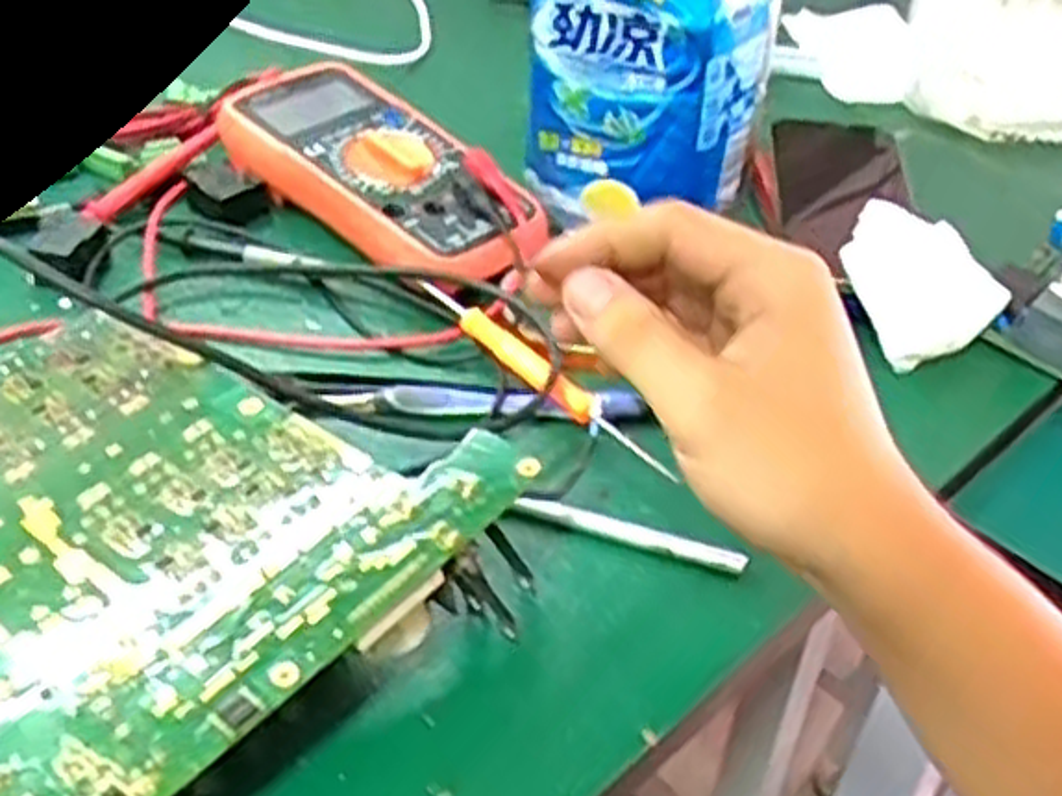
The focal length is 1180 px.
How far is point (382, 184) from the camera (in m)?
0.56
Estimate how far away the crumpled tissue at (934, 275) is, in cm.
53.6
